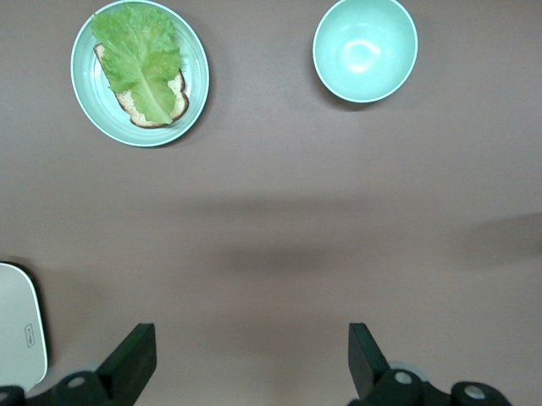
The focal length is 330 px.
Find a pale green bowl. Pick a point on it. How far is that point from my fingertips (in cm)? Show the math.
Where the fingertips would meet: pixel (253, 330), depth ≈ 16.4 cm
Pale green bowl: pixel (365, 48), depth ≈ 46.1 cm
Forward = object depth − fingertip depth = 46.1 − 16.4 = 29.7 cm
Right of the fingertips ≈ 14.0 cm
Down from the fingertips ≈ -28.6 cm
Straight-line distance = √(forward² + right² + down²) = √(29.7² + 14.0² + (-28.6)²) = 43.5 cm
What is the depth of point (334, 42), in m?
0.454
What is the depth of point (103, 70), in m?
0.478
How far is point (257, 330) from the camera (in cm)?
56.9
